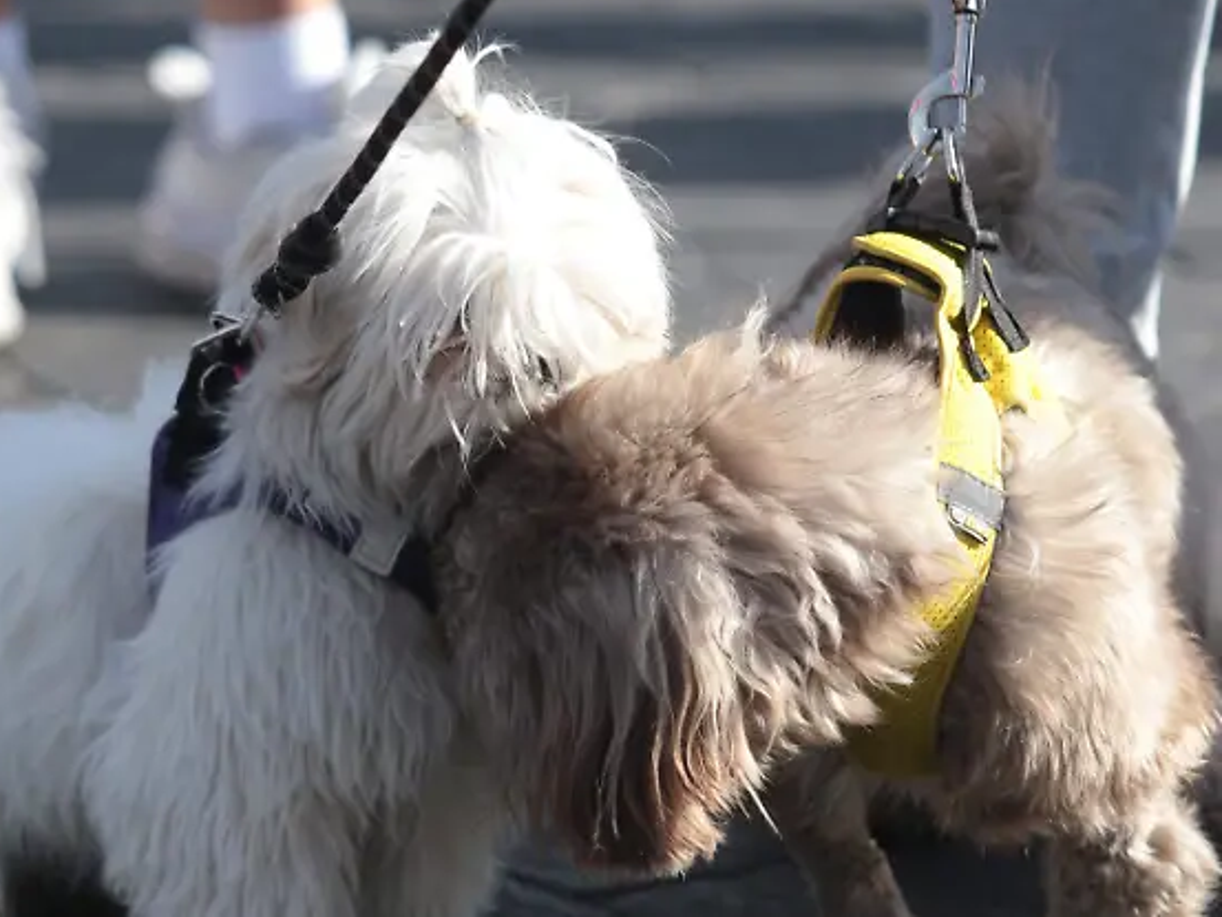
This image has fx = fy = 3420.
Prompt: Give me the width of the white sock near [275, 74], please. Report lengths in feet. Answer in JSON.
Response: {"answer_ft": 0.3}

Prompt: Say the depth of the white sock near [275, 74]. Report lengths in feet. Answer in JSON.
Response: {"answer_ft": 5.9}

